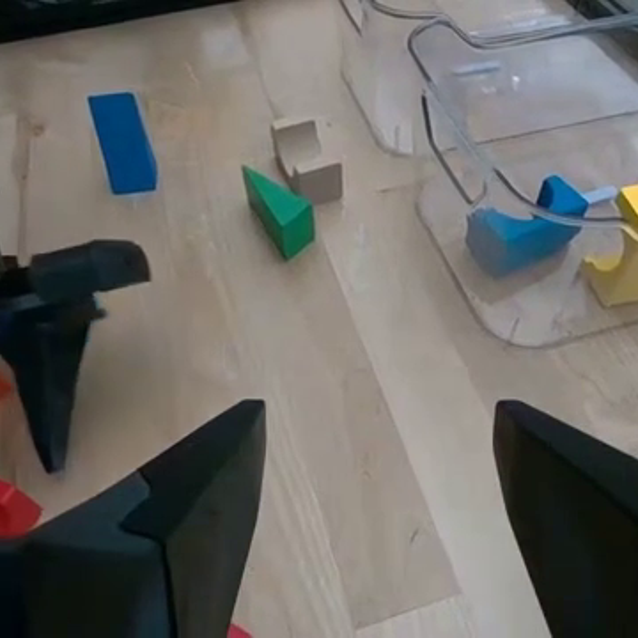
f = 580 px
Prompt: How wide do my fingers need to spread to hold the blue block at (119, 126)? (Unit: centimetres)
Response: 3.2 cm.

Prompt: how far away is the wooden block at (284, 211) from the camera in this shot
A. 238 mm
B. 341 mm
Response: B.

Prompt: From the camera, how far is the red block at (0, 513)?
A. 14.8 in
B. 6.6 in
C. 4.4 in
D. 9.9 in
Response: D.

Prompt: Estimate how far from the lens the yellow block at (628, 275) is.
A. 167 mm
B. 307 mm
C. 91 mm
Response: B.

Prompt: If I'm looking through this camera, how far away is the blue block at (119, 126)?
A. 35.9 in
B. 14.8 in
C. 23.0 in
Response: B.

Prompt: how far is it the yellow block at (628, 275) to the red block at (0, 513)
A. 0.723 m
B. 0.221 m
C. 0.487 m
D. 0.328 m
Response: D.

